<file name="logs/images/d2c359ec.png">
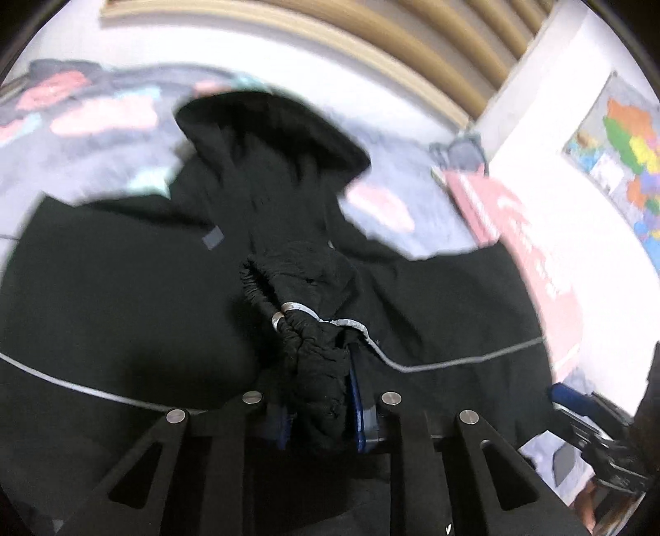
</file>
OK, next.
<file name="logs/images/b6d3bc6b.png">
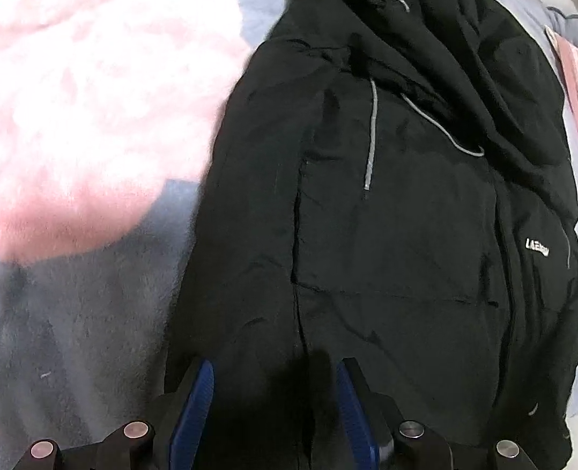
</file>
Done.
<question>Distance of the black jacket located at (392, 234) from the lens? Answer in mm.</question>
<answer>approximately 176 mm</answer>
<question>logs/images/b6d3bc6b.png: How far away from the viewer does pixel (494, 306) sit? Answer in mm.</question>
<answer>approximately 214 mm</answer>
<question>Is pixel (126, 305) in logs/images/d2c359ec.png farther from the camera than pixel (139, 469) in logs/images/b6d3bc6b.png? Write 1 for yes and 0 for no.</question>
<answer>1</answer>
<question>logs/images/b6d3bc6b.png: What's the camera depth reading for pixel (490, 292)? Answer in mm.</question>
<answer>approximately 216 mm</answer>
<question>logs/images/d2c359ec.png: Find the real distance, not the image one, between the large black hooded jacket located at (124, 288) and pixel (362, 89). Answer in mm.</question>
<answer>approximately 842 mm</answer>
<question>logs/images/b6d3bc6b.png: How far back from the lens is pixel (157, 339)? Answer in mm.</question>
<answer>approximately 119 mm</answer>
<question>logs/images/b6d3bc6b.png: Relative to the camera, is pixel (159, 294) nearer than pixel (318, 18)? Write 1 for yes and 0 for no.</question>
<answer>1</answer>
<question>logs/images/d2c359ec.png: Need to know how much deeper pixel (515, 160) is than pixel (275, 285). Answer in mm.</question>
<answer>approximately 552 mm</answer>
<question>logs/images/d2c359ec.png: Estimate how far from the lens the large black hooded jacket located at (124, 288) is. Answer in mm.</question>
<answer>approximately 141 mm</answer>
